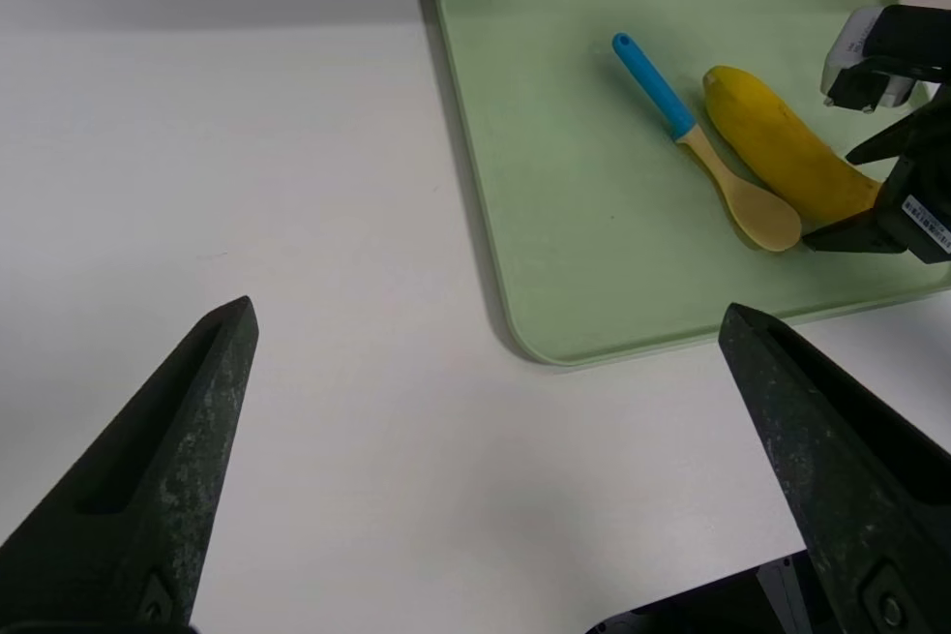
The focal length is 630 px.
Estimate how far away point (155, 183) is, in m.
0.324
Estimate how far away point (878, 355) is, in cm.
42.7
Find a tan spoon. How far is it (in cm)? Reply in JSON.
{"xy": [764, 215], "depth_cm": 41.1}
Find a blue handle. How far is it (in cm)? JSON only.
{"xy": [626, 47], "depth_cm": 38.9}
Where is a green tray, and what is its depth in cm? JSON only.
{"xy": [626, 265], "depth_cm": 38.6}
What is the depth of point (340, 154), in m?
0.353
